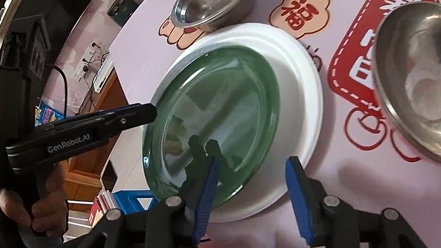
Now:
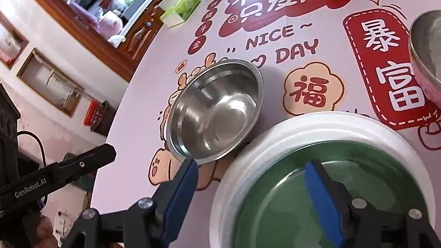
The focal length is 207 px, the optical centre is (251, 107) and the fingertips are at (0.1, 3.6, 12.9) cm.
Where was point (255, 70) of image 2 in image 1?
out of view
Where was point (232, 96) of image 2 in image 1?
out of view
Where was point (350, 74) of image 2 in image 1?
[341, 19]
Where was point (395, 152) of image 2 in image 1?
[300, 103]
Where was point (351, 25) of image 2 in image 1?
out of view
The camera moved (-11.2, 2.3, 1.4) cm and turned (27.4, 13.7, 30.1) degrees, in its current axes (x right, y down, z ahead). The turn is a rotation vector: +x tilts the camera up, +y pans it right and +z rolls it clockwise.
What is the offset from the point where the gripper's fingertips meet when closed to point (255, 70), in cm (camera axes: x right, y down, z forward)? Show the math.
Same point in image 1: out of view, so can't triangulate
Estimated depth ≈ 24.7 cm
Right of the camera = (x − centre x) × depth ÷ focal length = (255 − 251) × 24.7 ÷ 207 = 0.5 cm
Down from the camera = (y − centre y) × depth ÷ focal length = (70 − 107) × 24.7 ÷ 207 = -4.4 cm
From the fingertips = (right, down, depth) − fingertips = (0.5, -4.4, 24.7) − (0.1, 3.6, 12.9) = (0.4, -8.0, 11.8) cm
If I closed now, would that point be between the fingertips? no
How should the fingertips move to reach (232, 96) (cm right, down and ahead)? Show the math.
Same point in image 1: out of view, so can't triangulate
Estimated depth ≈ 30.7 cm
Right of the camera = (x − centre x) × depth ÷ focal length = (232 − 251) × 30.7 ÷ 207 = -2.8 cm
Down from the camera = (y − centre y) × depth ÷ focal length = (96 − 107) × 30.7 ÷ 207 = -1.6 cm
From the fingertips = (right, down, depth) − fingertips = (-2.8, -1.6, 30.7) − (0.1, 3.6, 12.9) = (-2.9, -5.2, 17.8) cm
If I closed now, would that point be between the fingertips? no
